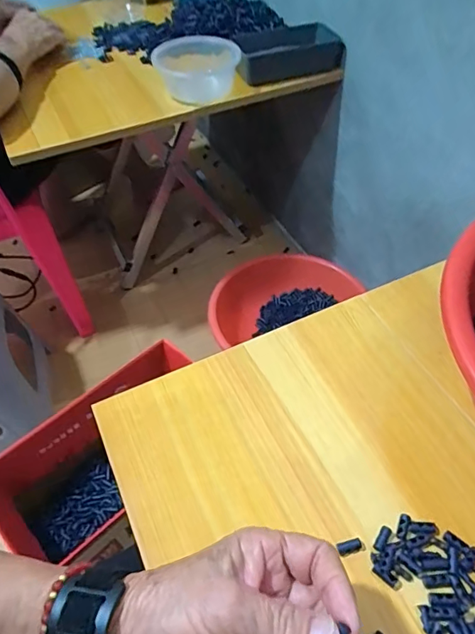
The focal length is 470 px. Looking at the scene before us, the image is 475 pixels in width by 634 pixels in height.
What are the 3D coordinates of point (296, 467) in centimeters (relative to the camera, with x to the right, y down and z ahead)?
(5.0, 12.8, 39.2)

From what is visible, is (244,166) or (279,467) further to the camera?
(244,166)

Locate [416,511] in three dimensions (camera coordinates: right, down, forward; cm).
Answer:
(14.1, 15.3, 35.8)

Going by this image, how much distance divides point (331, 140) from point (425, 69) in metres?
0.344

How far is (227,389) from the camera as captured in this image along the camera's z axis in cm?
44.0

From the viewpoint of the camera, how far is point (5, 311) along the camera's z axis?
0.992 m

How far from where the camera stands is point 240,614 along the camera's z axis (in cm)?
22.5

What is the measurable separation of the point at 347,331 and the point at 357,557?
0.221m

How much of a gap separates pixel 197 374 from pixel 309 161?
887mm

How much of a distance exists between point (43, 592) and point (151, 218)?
1.014 meters

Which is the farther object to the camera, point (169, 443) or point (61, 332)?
point (61, 332)

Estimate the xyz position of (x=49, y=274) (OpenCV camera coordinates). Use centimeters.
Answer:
(-40.8, -9.0, 103.4)

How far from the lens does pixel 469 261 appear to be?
0.380m

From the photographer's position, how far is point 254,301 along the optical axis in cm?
114.9

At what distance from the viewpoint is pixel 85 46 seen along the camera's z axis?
3.118ft

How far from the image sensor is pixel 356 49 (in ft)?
2.779

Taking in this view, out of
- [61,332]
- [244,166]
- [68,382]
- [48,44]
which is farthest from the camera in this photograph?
[244,166]

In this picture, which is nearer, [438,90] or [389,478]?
[389,478]

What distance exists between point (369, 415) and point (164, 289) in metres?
0.934

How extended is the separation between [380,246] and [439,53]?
37.3cm

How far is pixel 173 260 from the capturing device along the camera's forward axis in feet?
4.371

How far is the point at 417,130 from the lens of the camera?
78.3cm

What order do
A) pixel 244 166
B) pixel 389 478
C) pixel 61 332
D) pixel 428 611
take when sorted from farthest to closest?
pixel 244 166 > pixel 61 332 > pixel 389 478 > pixel 428 611
